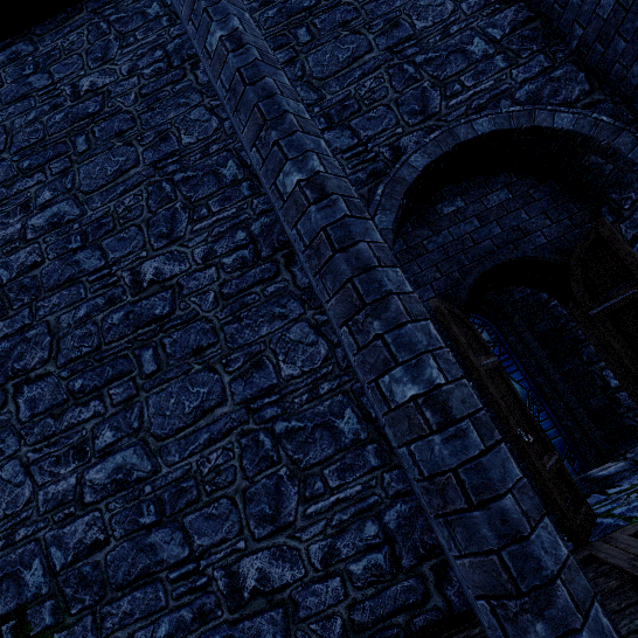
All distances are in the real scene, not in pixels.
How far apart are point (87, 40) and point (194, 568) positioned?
7.70 m

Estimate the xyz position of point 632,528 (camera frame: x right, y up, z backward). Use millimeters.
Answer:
(2643, -1771, -3056)

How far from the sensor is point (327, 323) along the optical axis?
13.2 feet

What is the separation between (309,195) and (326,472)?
2523mm

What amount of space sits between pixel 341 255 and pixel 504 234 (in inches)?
136

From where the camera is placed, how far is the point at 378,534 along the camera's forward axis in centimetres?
328

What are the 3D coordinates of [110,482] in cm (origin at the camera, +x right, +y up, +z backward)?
(-216, -170, -379)

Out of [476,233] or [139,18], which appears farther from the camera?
[139,18]

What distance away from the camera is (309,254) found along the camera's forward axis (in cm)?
238

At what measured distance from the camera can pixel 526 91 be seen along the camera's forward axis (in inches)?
182

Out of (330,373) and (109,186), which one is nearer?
(330,373)

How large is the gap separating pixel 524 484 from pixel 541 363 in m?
5.07

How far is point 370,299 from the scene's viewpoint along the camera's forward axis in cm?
209

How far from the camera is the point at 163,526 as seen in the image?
11.7ft

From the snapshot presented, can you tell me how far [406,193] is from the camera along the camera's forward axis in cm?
435

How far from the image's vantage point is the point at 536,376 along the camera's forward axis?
6216 mm

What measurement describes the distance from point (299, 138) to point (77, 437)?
3.81 metres

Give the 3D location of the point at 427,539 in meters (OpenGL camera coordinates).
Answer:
(0.96, -1.96, -3.22)

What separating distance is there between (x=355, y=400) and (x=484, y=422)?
6.17 feet

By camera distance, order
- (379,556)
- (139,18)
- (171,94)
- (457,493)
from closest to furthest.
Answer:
1. (457,493)
2. (379,556)
3. (171,94)
4. (139,18)

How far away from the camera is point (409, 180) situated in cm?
434

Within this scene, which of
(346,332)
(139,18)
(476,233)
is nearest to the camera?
(346,332)

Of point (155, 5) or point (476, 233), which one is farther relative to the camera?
point (155, 5)
